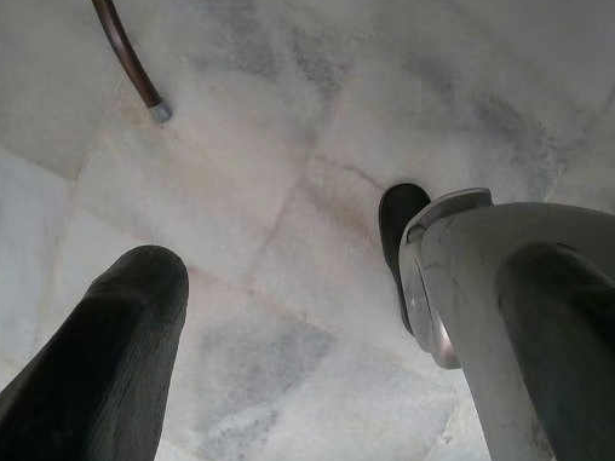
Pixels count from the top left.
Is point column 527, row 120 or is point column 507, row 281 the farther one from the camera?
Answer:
Point column 527, row 120.
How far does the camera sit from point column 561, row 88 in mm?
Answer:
Approx. 559 mm.
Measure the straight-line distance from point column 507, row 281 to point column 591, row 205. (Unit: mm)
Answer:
Approx. 549 mm.
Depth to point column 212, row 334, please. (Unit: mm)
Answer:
Approx. 630 mm.
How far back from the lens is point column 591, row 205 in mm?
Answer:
Approx. 566 mm.
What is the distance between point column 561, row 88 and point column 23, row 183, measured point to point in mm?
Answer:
Approx. 667 mm.
